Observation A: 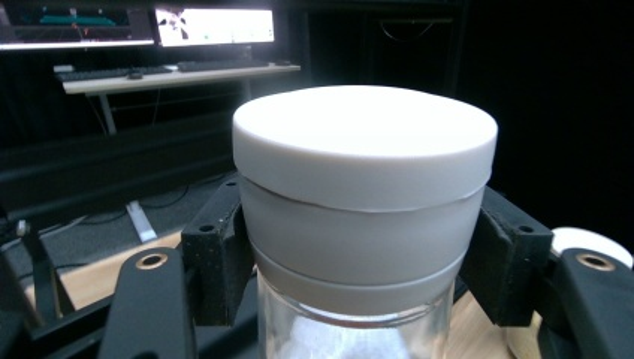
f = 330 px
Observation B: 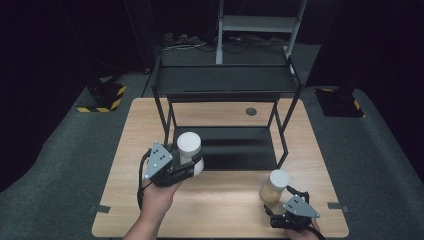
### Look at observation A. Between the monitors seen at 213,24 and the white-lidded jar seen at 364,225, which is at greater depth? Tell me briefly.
That's the monitors.

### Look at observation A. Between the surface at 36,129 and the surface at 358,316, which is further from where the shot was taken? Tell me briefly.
The surface at 36,129 is the farther one.

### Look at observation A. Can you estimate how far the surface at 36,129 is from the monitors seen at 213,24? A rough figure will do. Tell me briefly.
That's roughly 97 cm.

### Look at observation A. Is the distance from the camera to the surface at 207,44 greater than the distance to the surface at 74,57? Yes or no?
Yes

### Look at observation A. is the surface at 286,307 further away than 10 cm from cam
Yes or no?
No

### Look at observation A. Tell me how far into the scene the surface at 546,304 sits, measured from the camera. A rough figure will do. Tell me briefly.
Maybe 7 cm.

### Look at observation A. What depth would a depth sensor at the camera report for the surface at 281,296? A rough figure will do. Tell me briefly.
I'd say 7 cm.

